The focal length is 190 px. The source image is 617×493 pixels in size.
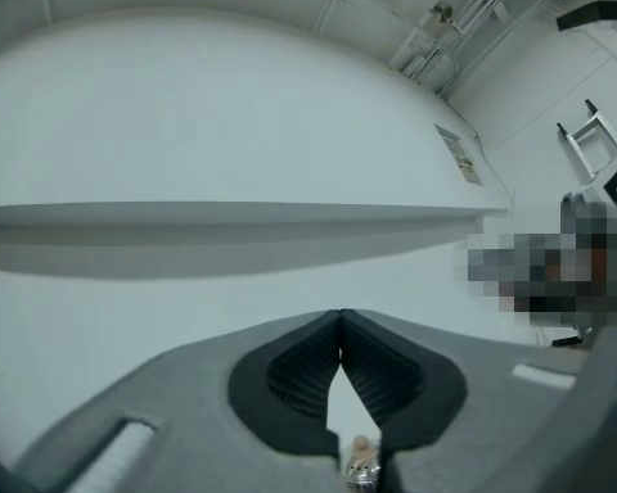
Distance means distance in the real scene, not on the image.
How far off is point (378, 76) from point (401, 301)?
4.844ft

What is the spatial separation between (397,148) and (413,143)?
0.575ft

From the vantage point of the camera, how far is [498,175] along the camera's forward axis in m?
1.259

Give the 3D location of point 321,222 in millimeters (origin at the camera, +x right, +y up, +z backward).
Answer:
(46, 83, -673)

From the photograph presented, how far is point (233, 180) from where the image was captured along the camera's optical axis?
448 millimetres

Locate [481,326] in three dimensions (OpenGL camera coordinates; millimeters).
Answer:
(939, -494, -811)

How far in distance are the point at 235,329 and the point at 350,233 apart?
48.3cm

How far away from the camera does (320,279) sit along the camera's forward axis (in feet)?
2.028

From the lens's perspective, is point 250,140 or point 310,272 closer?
point 250,140

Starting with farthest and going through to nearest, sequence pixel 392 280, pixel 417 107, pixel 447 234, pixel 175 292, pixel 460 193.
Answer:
pixel 417 107
pixel 447 234
pixel 460 193
pixel 392 280
pixel 175 292

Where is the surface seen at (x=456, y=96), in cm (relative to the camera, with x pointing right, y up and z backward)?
(162.4, 166.1, -138.1)

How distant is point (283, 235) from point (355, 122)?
0.558m

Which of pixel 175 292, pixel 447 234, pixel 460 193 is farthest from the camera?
pixel 447 234

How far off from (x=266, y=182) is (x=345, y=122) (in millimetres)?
460

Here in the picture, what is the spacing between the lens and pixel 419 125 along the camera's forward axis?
933 mm

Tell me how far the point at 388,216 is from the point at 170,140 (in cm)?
76.7

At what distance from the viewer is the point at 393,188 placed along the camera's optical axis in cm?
63.7

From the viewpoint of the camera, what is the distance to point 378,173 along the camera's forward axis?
631 mm

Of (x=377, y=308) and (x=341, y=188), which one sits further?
(x=377, y=308)

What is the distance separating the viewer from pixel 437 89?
1413mm

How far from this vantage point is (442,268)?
2.697 ft

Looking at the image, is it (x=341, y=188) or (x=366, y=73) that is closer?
(x=341, y=188)

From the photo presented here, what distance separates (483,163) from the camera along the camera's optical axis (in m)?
1.229
